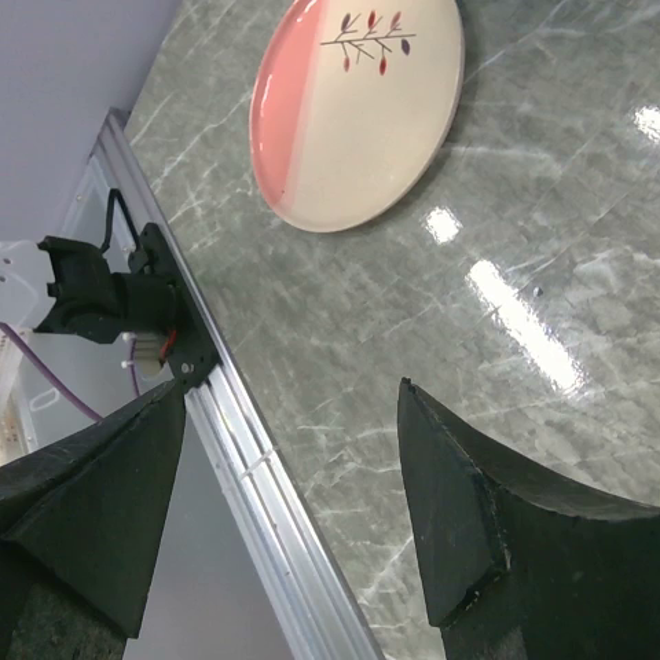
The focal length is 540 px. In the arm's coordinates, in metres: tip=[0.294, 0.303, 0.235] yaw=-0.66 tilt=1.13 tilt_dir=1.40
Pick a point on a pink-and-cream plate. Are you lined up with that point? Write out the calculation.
Pink-and-cream plate: pixel (359, 76)
Going straight down, the gripper lands at: (576, 372)
Offset right in the image ≈ -0.146 m
Offset up in the image ≈ 0.219 m
Image right, in the arm's axes = (cos(yaw), sin(yaw)) = (cos(-0.66), sin(-0.66)) = (0.790, -0.613)
Image up, in the arm's axes = (-sin(yaw), cos(yaw)) = (0.613, 0.790)
Move = offset right × image right + offset up × image up = -0.146 × (0.790, -0.613) + 0.219 × (0.613, 0.790) = (0.019, 0.263) m
Goal = tip + move = (0.294, 0.303) + (0.019, 0.263) = (0.313, 0.566) m
Length of the move = √(0.019² + 0.263²) = 0.264 m
Lined up (within 0.02 m)? 0.264 ≥ 0.02, so no
